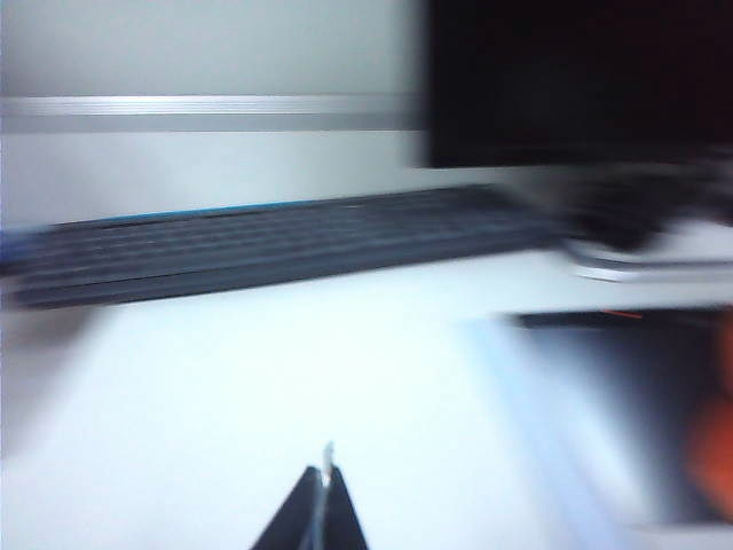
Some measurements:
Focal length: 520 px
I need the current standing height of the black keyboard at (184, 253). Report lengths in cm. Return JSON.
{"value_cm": 2.4}
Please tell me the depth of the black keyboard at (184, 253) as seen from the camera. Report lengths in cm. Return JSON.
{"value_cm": 40.1}
